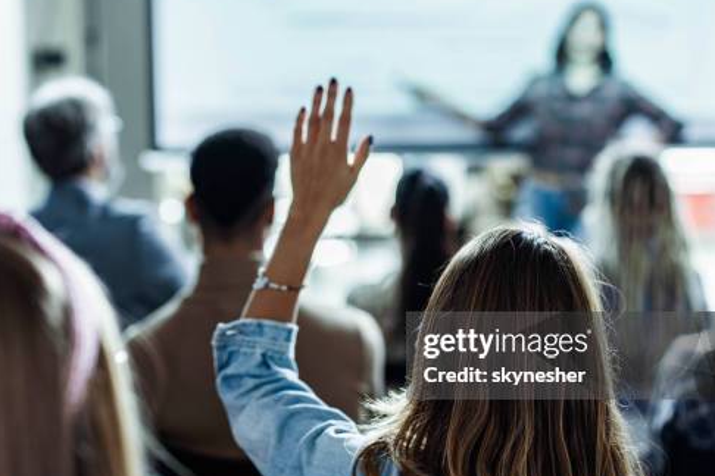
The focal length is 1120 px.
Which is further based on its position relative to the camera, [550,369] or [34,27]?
[34,27]

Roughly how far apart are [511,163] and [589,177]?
1.85ft

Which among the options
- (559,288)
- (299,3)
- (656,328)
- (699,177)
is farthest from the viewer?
(699,177)

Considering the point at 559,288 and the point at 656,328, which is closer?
the point at 559,288

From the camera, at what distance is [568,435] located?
109 centimetres

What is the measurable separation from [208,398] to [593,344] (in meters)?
0.84

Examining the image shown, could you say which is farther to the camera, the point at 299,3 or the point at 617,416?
the point at 299,3

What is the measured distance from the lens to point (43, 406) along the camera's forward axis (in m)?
0.76

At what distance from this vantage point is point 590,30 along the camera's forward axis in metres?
4.35

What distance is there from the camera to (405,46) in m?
4.52

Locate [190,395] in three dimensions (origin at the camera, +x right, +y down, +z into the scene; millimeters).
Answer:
(-271, 256, 1810)

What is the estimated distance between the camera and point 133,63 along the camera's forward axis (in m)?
4.82

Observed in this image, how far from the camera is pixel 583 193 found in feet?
14.2

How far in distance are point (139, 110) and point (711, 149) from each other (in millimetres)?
2377

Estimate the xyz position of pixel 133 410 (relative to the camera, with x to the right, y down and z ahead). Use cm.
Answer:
(-17, 13, 85)

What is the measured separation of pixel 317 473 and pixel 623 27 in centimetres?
367

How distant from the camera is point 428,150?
4508mm

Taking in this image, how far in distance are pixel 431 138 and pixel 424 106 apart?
0.13 meters

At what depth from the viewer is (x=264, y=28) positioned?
4.52 m

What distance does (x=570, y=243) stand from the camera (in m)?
1.15

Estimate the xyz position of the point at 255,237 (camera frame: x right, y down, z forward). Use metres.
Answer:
(-0.18, 0.00, 1.97)

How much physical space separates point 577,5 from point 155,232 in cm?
242

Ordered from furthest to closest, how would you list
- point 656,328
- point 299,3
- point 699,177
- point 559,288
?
1. point 699,177
2. point 299,3
3. point 656,328
4. point 559,288
